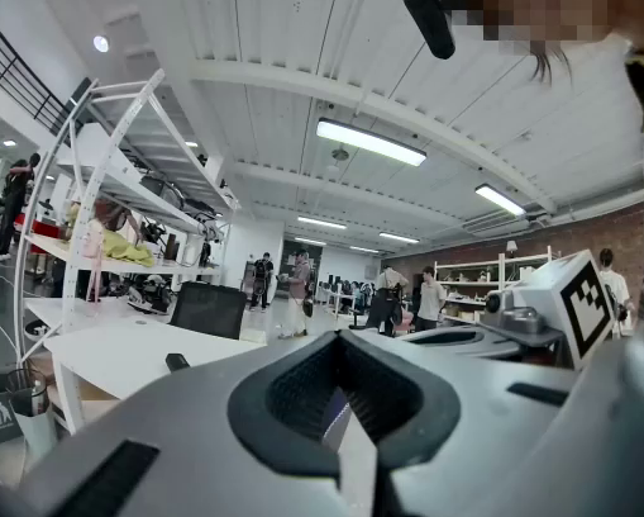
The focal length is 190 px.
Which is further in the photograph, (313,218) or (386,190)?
(313,218)

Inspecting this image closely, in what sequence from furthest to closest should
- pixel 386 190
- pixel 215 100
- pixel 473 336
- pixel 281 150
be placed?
1. pixel 386 190
2. pixel 281 150
3. pixel 215 100
4. pixel 473 336

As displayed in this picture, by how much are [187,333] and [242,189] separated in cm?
385.4

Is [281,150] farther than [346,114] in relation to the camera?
Yes

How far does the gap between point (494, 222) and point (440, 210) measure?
1173 millimetres

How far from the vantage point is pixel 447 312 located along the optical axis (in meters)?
4.195

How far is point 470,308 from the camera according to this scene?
3.676 m

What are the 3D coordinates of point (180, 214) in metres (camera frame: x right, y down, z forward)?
(-1.077, -0.308, 1.247)

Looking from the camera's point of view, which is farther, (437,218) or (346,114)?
(437,218)

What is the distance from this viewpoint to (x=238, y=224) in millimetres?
5220

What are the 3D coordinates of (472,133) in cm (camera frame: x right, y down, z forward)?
(166.8, -135.0, 149.7)

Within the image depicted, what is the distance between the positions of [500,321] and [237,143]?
333.6 centimetres

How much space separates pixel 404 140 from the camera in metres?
1.916

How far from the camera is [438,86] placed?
112.8 cm

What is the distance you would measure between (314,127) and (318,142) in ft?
0.947

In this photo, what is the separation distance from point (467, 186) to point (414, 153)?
1660mm

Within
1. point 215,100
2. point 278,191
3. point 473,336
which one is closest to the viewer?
point 473,336

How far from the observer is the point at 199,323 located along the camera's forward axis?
3.813 ft

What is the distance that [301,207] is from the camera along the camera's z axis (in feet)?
15.561

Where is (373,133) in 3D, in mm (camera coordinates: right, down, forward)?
(495, -1196, 1571)

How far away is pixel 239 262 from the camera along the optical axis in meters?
5.156

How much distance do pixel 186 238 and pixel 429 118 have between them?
3.286 meters

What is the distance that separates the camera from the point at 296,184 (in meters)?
3.233
